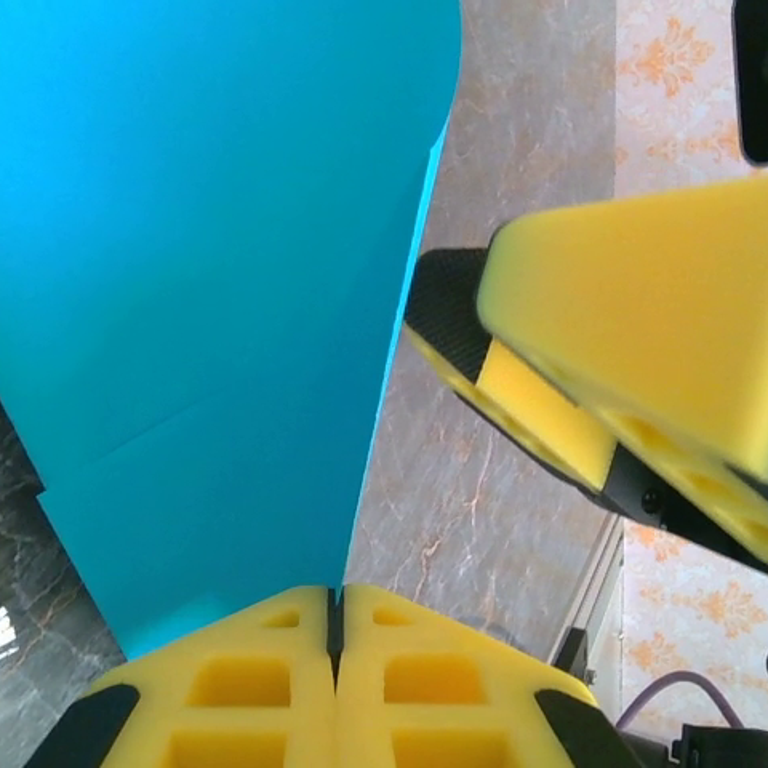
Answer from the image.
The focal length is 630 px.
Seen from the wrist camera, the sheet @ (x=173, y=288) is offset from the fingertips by 2.2 centimetres to the left.
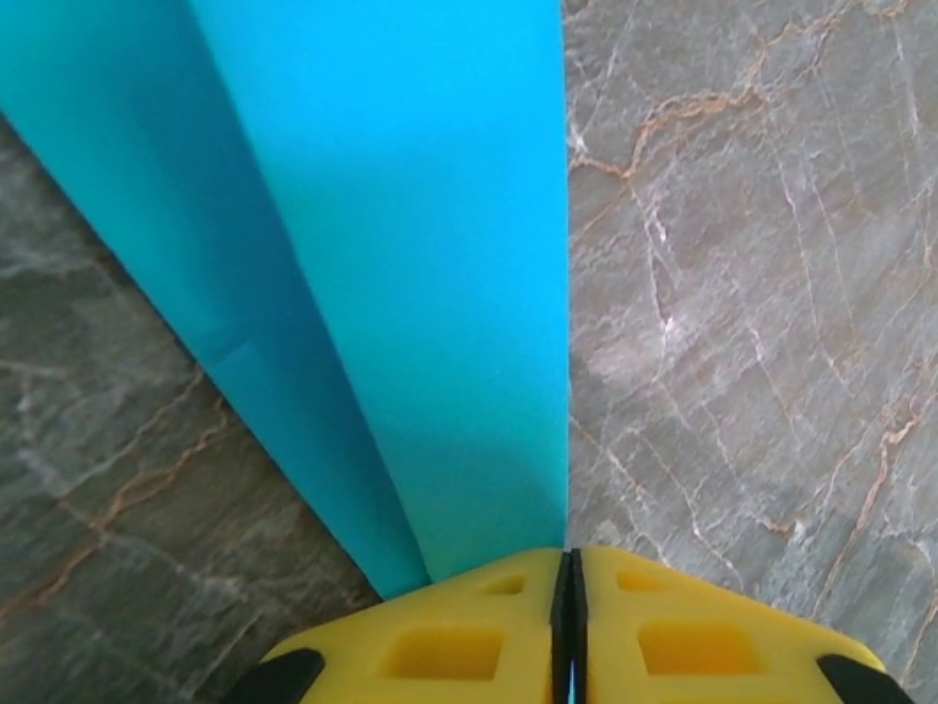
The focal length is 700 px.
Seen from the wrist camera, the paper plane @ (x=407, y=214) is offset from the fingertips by 1.7 centimetres to the left.
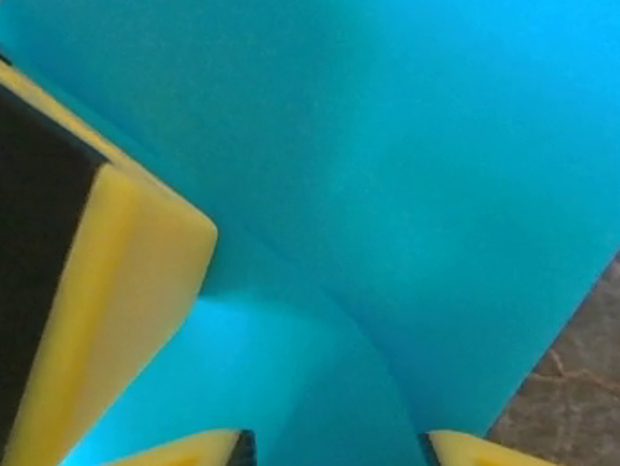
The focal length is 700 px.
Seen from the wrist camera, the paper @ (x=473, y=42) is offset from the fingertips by 1.7 centimetres to the right.
